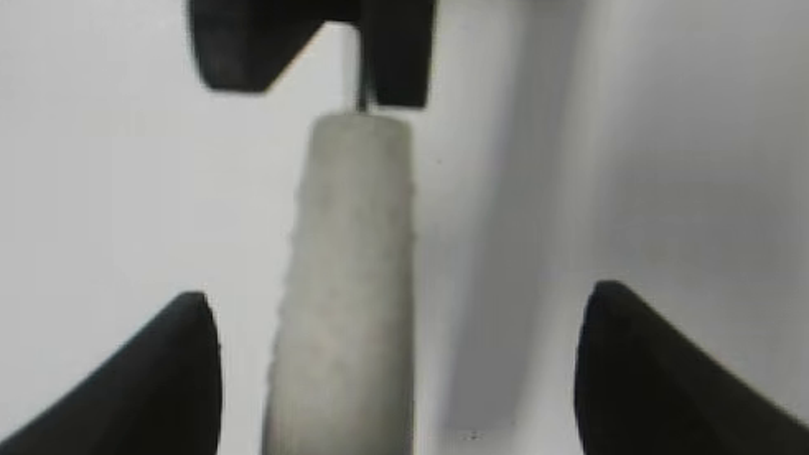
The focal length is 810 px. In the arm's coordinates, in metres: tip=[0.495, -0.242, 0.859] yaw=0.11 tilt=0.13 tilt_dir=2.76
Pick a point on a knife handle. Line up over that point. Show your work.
Knife handle: pixel (341, 363)
Going straight down, the gripper lands at: (400, 354)
Gap right in the image ≈ -0.002 m
Gap up in the image ≈ 0.023 m
Image right, in the arm's axes = (cos(yaw), sin(yaw)) = (cos(0.11), sin(0.11)) = (0.994, 0.110)
Image up, in the arm's axes = (-sin(yaw), cos(yaw)) = (-0.110, 0.994)
Move = gap right × image right + gap up × image up = -0.002 × (0.994, 0.110) + 0.023 × (-0.110, 0.994) = (-0.005, 0.023) m
New position = tip + move = (0.495, -0.242) + (-0.005, 0.023) = (0.490, -0.219) m
Length of the move = √((-0.005)² + 0.023²) = 0.024 m
Lined up to begin with (within 0.02 m)? 0.024 ≥ 0.02, so no
